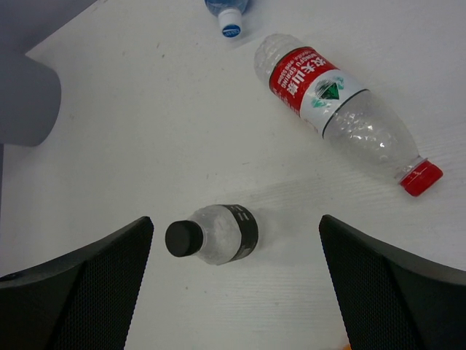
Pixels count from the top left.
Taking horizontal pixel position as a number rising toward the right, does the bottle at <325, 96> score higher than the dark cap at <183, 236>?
yes
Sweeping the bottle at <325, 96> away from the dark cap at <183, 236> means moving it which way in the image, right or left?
right
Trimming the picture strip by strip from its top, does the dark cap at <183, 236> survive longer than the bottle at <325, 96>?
yes
